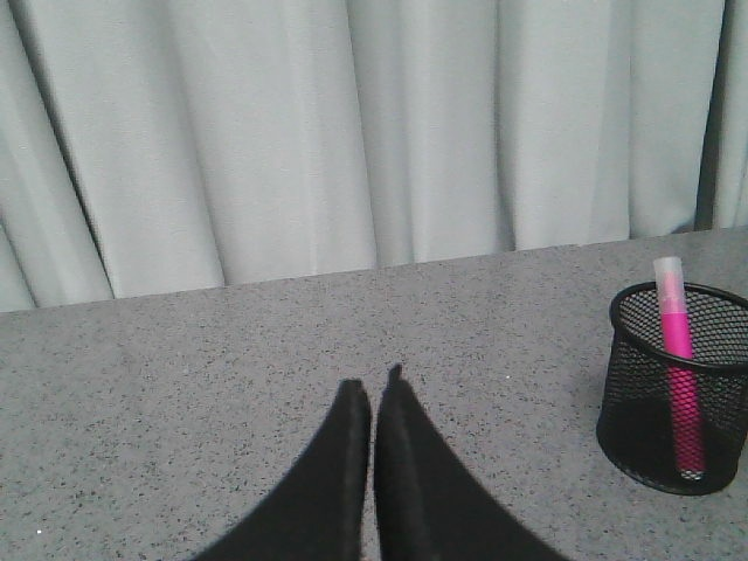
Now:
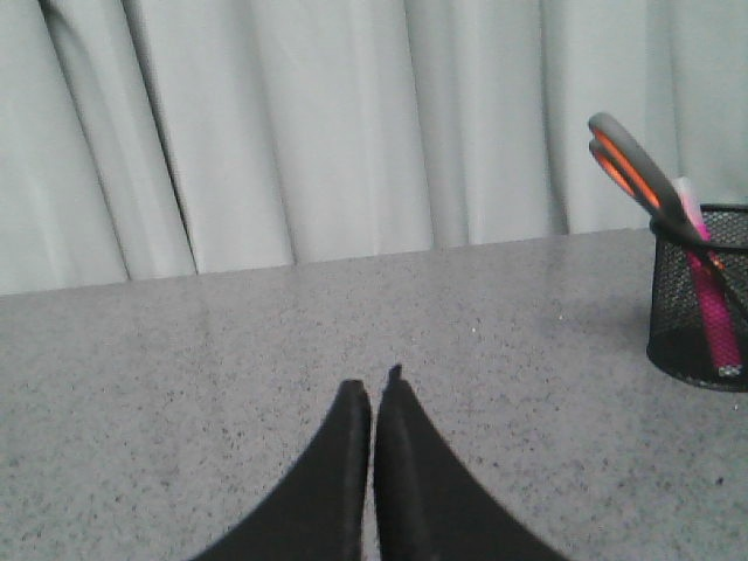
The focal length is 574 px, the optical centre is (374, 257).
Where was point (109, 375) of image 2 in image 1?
[10, 456]
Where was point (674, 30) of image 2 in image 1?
[635, 34]
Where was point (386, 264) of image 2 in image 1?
[326, 287]
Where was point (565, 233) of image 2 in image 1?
[512, 248]
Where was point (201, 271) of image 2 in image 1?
[118, 296]
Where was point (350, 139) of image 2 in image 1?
[284, 150]
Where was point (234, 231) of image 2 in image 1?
[155, 252]
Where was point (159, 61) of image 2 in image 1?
[52, 64]
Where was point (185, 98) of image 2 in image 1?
[87, 107]
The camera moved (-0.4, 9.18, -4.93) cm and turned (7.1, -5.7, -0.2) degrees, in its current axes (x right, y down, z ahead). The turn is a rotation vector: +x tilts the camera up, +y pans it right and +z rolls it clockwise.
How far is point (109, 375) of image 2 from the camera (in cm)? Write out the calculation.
In image 1: (10, 456)
Lens distortion: small
With the camera's turn undone = (10, 456) rotated by (-7.1, 5.7, 0.2) degrees = (69, 524)
Parallax in y = 524 − 375 = 149 px
Pixels from centre = 524 − 257 = 267 px
Depth = (focal length × move down − pixels from centre × move ahead) ÷ parallax = (574 × 9.18 − 267 × (-4.93)) ÷ 149 = (5269.32 − (-1316.31)) ÷ 149 = 6585.63 ÷ 149 = 44.2 cm
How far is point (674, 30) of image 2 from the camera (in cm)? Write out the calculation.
In image 1: (635, 34)
Lens distortion: small
With the camera's turn undone = (635, 34) rotated by (-7.1, 5.7, 0.2) degrees = (696, 104)
Parallax in y = 104 − 30 = 74 px
Pixels from centre = 104 − 257 = -153 px
Depth = (focal length × move down − pixels from centre × move ahead) ÷ parallax = (574 × 9.18 − (-153) × (-4.93)) ÷ 74 = (5269.32 − 754.29) ÷ 74 = 4515.03 ÷ 74 = 61.0 cm
